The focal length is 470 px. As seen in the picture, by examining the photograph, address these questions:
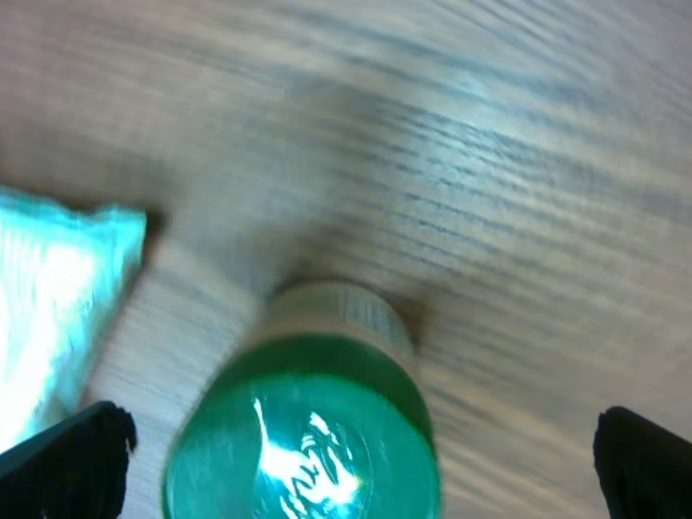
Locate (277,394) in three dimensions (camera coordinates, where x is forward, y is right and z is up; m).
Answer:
(0.102, -0.015, -0.029)

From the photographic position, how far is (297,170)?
176 millimetres

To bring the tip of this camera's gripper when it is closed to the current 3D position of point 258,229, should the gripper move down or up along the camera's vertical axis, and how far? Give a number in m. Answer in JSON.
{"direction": "up", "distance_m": 0.046}

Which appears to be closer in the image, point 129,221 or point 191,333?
point 129,221

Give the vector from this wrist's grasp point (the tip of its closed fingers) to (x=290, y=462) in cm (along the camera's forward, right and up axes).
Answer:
(0.8, -1.7, -1.0)

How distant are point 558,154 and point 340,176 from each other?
3.25 inches

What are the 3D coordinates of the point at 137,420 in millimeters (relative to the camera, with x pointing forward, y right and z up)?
(199, -86, -67)

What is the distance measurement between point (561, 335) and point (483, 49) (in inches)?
4.53

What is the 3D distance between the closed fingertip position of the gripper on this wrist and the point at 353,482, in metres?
0.02

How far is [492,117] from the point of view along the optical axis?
0.557ft

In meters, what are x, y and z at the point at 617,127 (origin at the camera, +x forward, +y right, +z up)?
(0.168, 0.102, 0.049)

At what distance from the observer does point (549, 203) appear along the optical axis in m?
0.17

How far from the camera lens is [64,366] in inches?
6.59

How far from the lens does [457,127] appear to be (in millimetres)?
171

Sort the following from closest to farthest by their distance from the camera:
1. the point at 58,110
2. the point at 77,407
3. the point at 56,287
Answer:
the point at 56,287, the point at 58,110, the point at 77,407

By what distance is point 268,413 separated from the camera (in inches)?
4.03

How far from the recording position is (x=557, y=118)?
0.17 metres

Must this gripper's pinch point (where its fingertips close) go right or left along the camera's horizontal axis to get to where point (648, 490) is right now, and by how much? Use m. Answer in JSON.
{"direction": "right", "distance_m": 0.047}

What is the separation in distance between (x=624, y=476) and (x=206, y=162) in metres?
0.16

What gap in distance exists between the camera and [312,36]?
0.547 feet

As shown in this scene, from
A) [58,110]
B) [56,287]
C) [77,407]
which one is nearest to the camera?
[56,287]

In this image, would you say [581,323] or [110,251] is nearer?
[110,251]

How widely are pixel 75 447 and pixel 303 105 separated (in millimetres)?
131

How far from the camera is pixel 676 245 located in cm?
17.6

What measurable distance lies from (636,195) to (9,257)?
0.720 feet

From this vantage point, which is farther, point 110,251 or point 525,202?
point 525,202

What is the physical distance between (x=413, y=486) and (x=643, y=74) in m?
0.16
